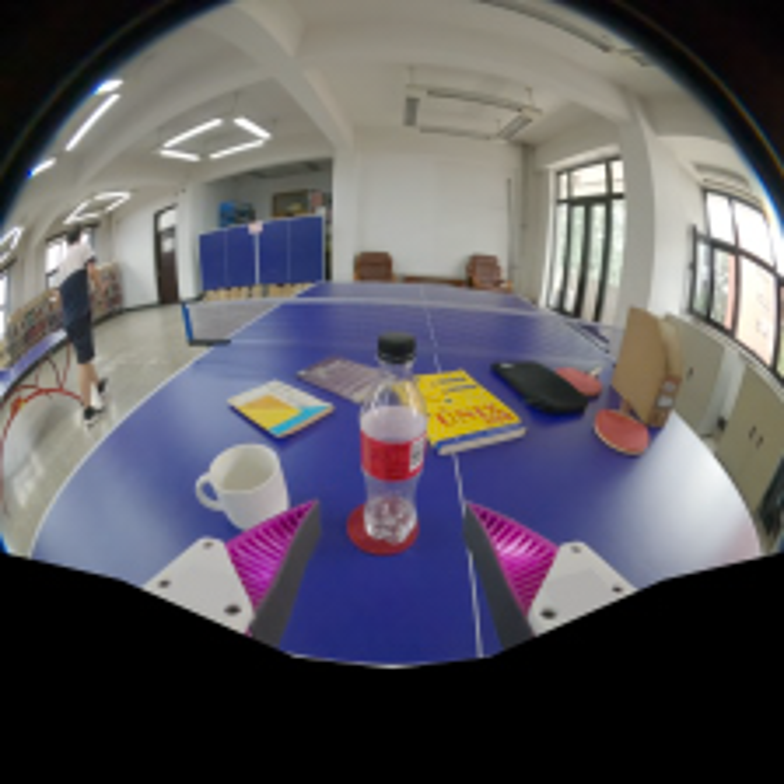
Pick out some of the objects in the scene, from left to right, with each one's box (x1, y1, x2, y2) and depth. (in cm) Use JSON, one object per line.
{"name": "table tennis net", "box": [182, 290, 609, 364], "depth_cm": 121.1}
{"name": "white mug", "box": [196, 444, 290, 528], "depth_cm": 37.1}
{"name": "yellow and blue notebook", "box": [228, 382, 332, 438], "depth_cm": 58.5}
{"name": "dark purple book", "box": [298, 357, 382, 402], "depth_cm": 70.8}
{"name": "red round coaster", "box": [346, 504, 420, 556], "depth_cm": 36.2}
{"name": "brown chair", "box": [354, 252, 396, 280], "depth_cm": 535.0}
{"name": "plastic bottle", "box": [360, 332, 427, 542], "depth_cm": 25.1}
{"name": "yellow book", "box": [416, 371, 525, 455], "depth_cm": 56.9}
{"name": "brown chair", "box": [466, 256, 511, 294], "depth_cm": 544.1}
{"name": "black pouch", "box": [490, 360, 588, 413], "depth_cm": 67.3}
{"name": "red table tennis paddle", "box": [556, 368, 602, 396], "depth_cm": 73.4}
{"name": "red table tennis paddle", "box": [595, 410, 651, 455], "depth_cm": 54.0}

